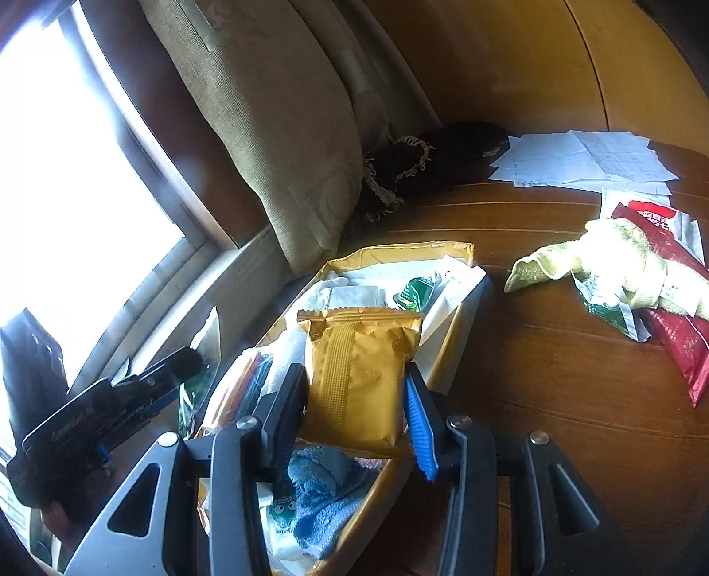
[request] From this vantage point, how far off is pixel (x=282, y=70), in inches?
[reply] 10.3 in or so.
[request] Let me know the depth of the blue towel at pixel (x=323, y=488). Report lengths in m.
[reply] Maybe 0.128 m.
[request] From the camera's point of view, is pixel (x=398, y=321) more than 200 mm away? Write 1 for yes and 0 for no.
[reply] 0
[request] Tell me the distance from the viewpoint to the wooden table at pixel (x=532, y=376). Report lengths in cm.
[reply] The depth is 15.3 cm.
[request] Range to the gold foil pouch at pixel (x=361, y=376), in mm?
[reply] 107 mm, roughly.
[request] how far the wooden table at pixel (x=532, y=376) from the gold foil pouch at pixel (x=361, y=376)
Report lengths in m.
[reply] My estimate is 0.131 m.
